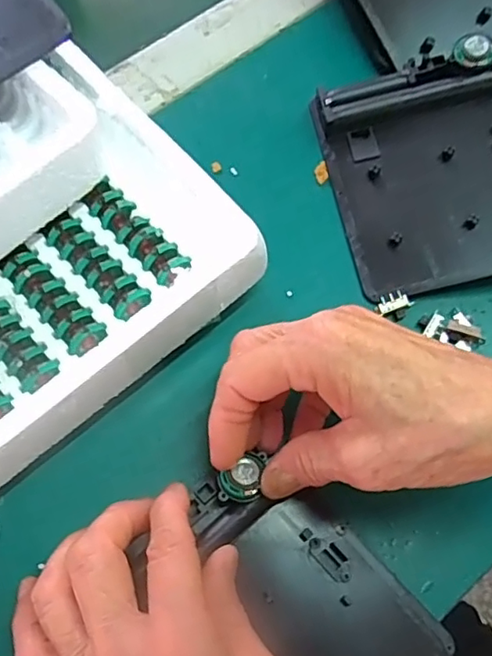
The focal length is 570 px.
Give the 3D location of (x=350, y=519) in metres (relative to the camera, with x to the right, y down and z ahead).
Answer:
(0.049, 0.091, 0.256)

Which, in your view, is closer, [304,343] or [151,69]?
[304,343]

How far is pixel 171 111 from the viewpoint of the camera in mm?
352

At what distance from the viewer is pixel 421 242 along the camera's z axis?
315 mm

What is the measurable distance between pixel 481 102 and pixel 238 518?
26.7cm

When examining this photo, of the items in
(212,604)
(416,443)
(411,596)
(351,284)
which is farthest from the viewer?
(351,284)

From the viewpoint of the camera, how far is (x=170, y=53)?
372mm

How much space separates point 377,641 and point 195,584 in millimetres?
93

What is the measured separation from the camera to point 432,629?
23.7cm

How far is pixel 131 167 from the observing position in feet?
0.968

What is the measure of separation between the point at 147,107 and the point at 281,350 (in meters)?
0.205

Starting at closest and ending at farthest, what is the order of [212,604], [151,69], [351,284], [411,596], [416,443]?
[416,443] → [212,604] → [411,596] → [351,284] → [151,69]

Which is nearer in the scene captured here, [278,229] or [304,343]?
[304,343]

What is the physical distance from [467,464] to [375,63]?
0.881 ft

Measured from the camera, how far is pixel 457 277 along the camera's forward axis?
30.8 cm

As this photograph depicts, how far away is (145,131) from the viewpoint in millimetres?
300

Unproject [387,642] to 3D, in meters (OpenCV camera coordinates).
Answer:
(0.062, 0.138, 0.232)

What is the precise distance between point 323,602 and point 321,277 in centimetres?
16.4

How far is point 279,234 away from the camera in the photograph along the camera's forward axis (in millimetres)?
325

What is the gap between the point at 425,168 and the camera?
0.332 metres

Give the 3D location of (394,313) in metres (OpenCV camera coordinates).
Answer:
(0.077, -0.005, 0.302)

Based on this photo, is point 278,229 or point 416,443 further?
point 278,229

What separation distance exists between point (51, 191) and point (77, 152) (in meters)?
0.020
